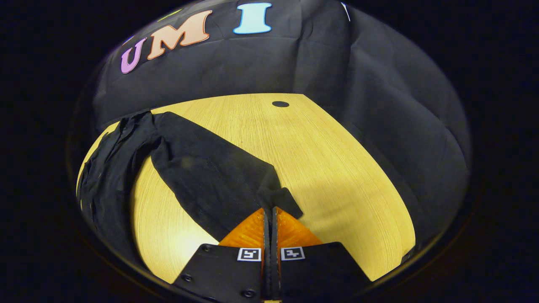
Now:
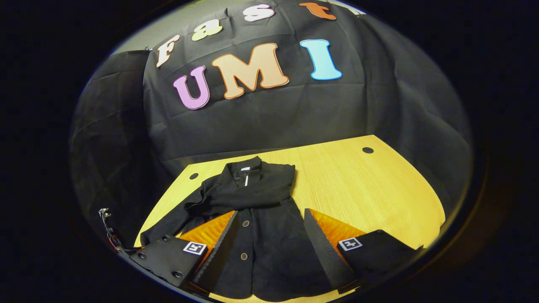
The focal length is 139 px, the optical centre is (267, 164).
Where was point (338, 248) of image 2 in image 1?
on the gripper
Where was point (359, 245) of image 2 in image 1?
on the gripper
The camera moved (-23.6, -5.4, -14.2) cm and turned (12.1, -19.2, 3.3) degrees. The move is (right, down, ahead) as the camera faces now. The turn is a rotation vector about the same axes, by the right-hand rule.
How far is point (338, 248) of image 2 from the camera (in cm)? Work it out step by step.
Same point in image 1: it moves with the camera, so can't triangulate
Depth ≈ 6.8 cm
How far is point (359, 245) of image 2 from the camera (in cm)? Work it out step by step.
Same point in image 1: it moves with the camera, so can't triangulate
Depth ≈ 6.0 cm
